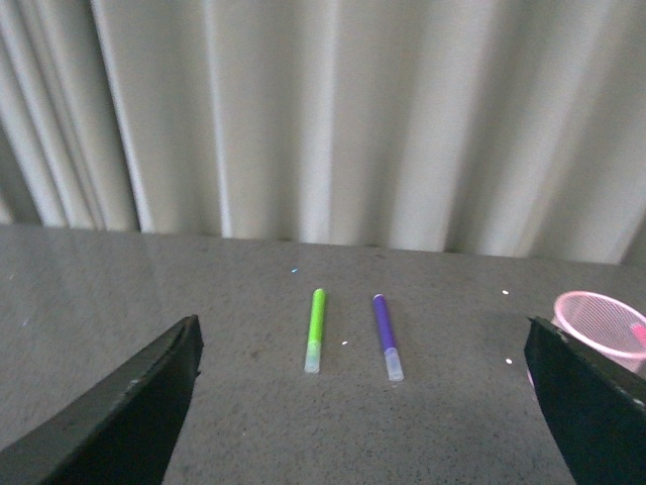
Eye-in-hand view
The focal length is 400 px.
gripper pushed 10 cm where it points... still short of the lime-green marker? Yes or no? Answer: yes
Seen from my wrist camera, is the purple pen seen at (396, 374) above or below my line, and how far in cm? Answer: Moving 27.0 cm down aligns it.
By how much should the gripper move forward to bring its tips level with the purple pen in cm? Answer: Approx. 23.5 cm.
Estimate how far the purple pen sits to the left or right of the gripper tips. I need it in cm. Answer: For the purple pen: 7.2 cm to the right.
The gripper needs to line up with the lime-green marker; what side-to-side move does that take in cm? Answer: 1.9 cm to the left, approximately.
How big a vertical shift, in the gripper frame, aims the gripper at the lime-green marker in cm? Answer: Should be 25.9 cm down.
